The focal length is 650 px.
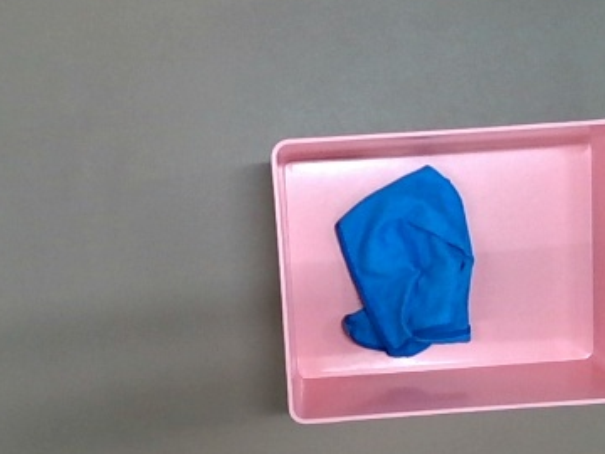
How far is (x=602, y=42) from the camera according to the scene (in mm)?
635

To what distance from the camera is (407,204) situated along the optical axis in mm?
617

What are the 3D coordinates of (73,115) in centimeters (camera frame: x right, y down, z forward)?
(-22.0, -10.6, 62.2)

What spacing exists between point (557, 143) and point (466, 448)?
0.31 metres

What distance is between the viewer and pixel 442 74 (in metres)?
0.63

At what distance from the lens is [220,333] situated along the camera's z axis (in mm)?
637

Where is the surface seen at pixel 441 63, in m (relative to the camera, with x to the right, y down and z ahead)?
(0.130, -0.154, 0.631)

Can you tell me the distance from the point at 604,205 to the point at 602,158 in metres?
0.04

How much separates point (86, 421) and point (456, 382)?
36.9cm

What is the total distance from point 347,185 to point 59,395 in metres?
0.35

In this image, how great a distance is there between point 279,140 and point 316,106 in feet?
0.15

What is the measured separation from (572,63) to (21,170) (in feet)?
1.76

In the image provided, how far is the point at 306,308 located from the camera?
25.20 inches

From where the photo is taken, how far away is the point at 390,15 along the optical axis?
2.058 feet

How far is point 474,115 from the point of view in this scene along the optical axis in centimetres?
63.5

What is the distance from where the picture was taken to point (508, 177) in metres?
0.64

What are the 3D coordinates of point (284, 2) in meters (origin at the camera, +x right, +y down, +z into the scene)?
(-0.017, -0.209, 0.623)

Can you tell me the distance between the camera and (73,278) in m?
0.63
